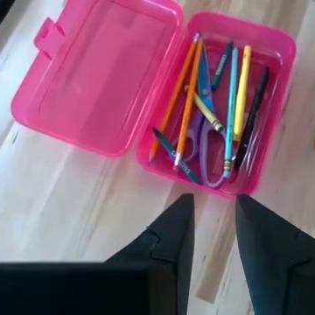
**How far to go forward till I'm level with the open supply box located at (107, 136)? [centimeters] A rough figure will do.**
25 cm

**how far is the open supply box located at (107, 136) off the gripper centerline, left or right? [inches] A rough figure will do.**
5 in to the left

